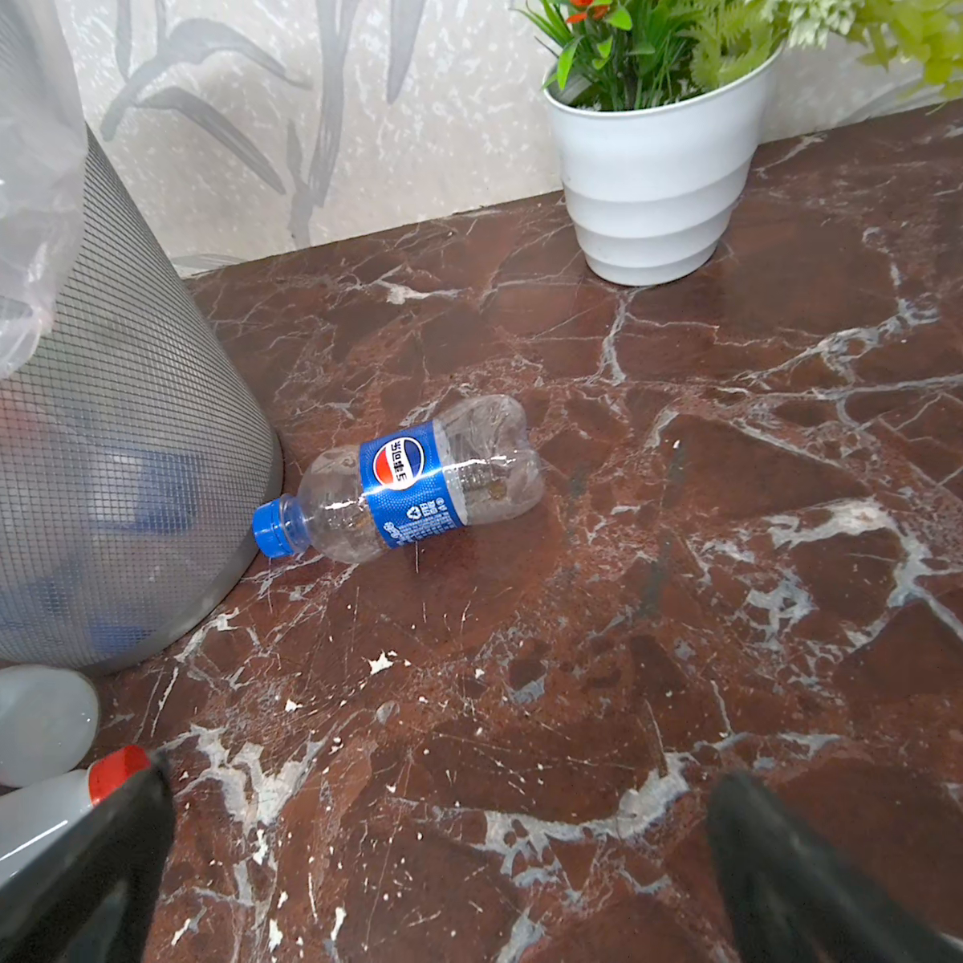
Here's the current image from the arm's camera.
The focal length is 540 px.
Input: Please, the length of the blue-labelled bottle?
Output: roughly 15.4 centimetres
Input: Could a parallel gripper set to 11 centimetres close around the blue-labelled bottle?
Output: yep
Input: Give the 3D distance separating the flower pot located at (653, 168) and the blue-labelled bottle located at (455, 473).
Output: roughly 19.7 centimetres
